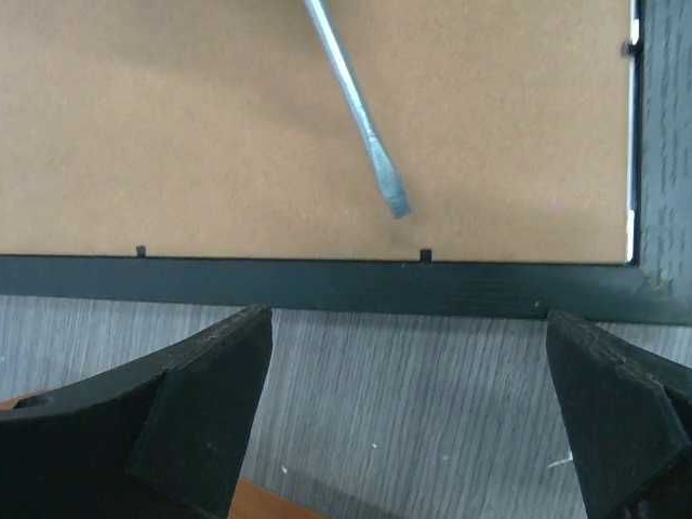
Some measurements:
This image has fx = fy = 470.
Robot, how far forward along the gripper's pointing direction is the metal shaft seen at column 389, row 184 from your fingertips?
~4.8 cm

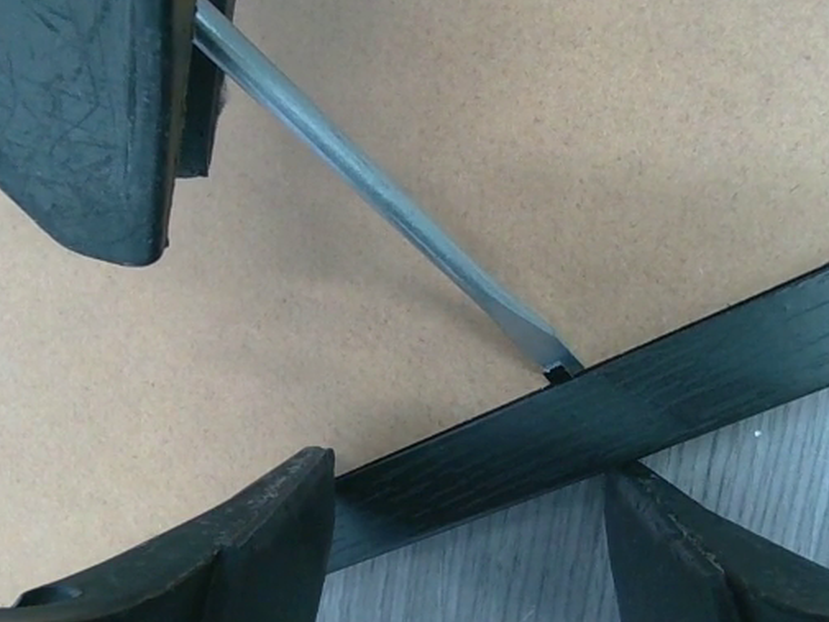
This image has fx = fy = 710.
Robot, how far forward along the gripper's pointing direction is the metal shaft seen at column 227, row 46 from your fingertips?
~0.9 cm

